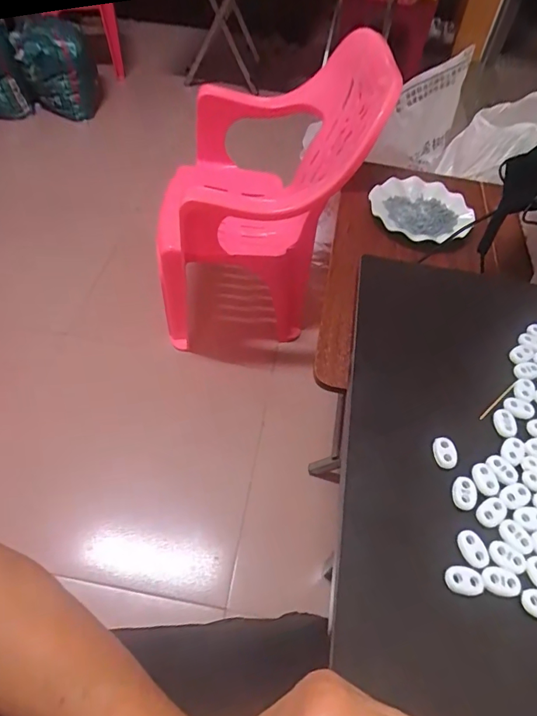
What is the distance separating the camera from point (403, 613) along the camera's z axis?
274mm

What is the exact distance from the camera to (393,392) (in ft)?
2.197

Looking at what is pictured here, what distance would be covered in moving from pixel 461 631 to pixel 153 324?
1.400 meters

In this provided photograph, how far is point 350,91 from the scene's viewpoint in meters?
1.050

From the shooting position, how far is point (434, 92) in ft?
3.887

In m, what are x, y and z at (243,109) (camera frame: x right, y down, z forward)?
(-0.071, -0.696, 1.274)

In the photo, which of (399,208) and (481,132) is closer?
(399,208)

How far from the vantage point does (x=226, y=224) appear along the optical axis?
3.391ft

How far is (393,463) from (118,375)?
3.863 ft

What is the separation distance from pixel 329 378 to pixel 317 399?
534 millimetres

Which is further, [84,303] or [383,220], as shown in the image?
[84,303]

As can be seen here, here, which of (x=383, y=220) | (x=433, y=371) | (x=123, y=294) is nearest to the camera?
(x=433, y=371)

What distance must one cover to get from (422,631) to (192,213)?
0.867 metres

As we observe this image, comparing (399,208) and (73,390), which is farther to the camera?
(73,390)

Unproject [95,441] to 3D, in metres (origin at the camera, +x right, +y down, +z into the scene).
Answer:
(-0.661, 0.318, 1.736)

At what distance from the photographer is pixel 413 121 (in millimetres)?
1234

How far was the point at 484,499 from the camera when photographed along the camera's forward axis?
30.7 cm

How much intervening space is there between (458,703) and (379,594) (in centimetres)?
6.7

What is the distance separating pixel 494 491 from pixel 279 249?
935 millimetres

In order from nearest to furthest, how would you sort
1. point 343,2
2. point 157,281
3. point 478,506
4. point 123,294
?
point 478,506, point 157,281, point 123,294, point 343,2

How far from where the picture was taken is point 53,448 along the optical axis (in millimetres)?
1759

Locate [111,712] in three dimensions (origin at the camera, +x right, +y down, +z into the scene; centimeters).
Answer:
(-6.9, 15.6, 20.1)

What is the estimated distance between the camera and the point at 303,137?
1486 millimetres
